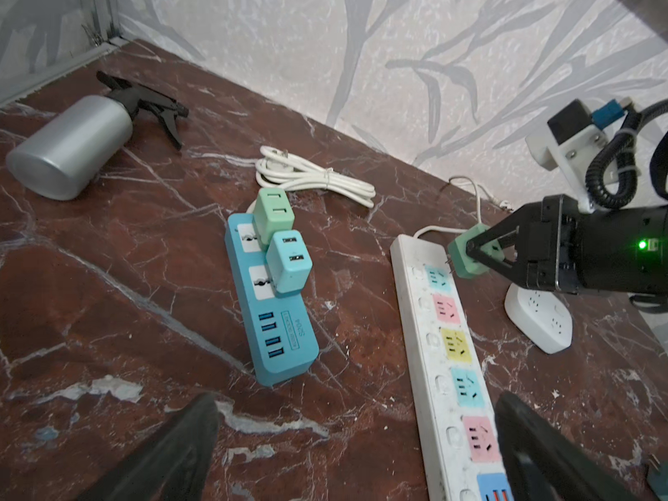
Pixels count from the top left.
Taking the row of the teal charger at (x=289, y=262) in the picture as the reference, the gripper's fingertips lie below it.
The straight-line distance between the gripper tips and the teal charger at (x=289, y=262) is 15 centimetres.
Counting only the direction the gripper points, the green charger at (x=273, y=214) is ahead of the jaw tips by 18 centimetres.
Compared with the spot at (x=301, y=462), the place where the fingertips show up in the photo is higher.
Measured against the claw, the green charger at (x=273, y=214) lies left.
